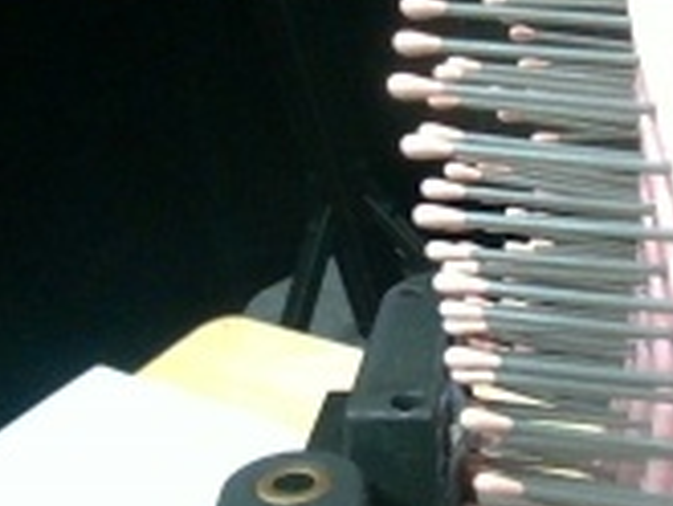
What depth would a depth sensor at the camera report for the spot at pixel [197, 116]? A rough figure will do.
Answer:
about 1.5 m
Depth estimate for the spot at pixel [307, 144], please. A rough figure will do.
Answer:
about 1.5 m
Hey, which is nearer the camera, the spot at pixel [291, 169] or the spot at pixel [348, 475]?
Answer:
the spot at pixel [348, 475]
